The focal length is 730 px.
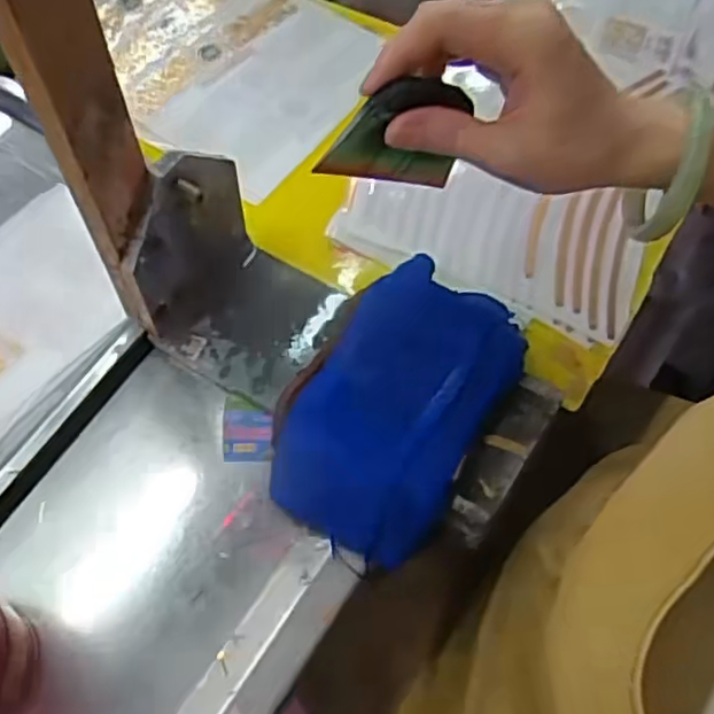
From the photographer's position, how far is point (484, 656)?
1.546ft

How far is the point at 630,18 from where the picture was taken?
0.657 m

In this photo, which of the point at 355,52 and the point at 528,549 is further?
the point at 355,52

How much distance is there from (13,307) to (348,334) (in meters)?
0.238

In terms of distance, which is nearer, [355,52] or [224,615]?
[224,615]

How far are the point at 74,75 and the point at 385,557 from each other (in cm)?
29.5

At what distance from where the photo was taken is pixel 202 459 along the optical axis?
1.502ft

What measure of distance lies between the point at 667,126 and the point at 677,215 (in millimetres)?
46

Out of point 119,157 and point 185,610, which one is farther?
point 185,610

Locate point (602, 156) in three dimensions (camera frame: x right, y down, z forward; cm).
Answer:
(11.8, -9.6, 37.5)

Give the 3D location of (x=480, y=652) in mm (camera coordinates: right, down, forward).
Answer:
(81, 196, 476)

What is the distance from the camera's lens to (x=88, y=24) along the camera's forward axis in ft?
1.014

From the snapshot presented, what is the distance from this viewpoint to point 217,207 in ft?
1.497

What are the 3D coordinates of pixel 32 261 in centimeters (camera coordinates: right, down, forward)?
(-23.4, -6.8, 51.2)

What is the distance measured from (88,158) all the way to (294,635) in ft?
0.901

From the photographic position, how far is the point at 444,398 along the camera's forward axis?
434mm

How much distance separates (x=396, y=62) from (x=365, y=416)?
188mm

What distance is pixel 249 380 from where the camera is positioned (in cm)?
47.4

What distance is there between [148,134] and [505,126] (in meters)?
0.317

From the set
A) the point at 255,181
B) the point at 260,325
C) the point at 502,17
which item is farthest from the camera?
the point at 255,181

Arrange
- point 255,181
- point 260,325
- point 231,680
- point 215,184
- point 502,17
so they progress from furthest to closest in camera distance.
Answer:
1. point 255,181
2. point 260,325
3. point 215,184
4. point 231,680
5. point 502,17

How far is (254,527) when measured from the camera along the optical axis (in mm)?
438

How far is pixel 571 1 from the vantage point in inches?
25.94
